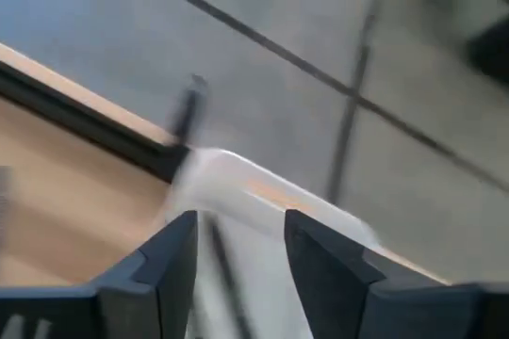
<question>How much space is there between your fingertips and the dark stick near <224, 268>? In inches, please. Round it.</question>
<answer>6 in</answer>
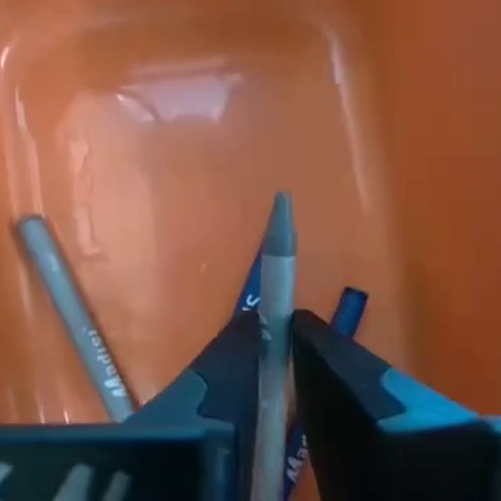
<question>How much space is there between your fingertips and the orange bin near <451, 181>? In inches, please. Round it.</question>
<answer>2 in</answer>
